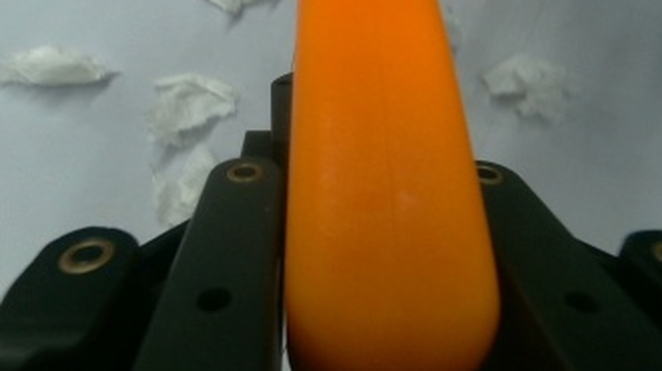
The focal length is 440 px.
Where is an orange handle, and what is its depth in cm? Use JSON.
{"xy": [392, 301], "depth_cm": 6.1}
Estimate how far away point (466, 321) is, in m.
0.060
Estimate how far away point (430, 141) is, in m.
0.074
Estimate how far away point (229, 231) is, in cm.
7.1
